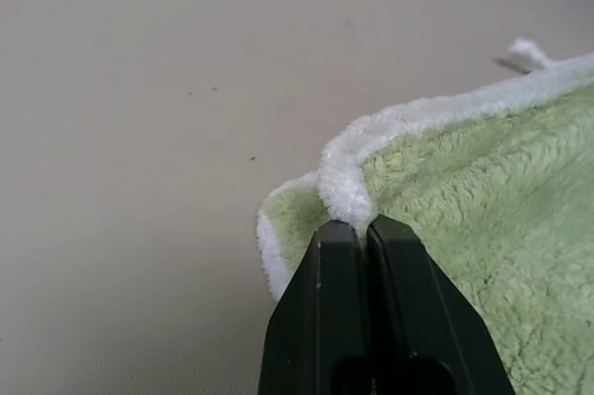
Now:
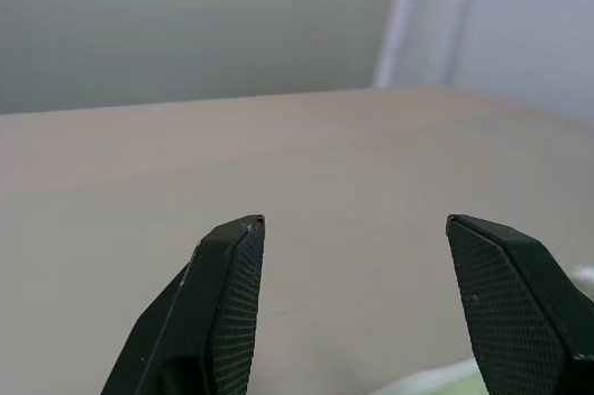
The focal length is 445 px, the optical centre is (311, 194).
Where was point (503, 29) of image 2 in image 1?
out of view
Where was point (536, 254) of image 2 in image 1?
on the gripper
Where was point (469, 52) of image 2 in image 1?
out of view
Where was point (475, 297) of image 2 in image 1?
on the gripper
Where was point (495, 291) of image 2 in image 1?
on the gripper
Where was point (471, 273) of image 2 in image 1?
on the gripper
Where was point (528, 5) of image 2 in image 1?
out of view
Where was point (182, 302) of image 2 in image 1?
on the gripper
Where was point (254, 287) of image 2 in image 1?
on the gripper
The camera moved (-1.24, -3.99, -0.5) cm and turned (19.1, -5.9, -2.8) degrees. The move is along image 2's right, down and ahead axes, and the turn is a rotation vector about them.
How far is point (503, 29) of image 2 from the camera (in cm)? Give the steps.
In image 1: out of view, so can't triangulate
Depth by eye ~ 85.4 cm
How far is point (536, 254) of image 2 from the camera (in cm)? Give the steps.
In image 1: it moves with the camera, so can't triangulate
Depth by eye ~ 7.3 cm
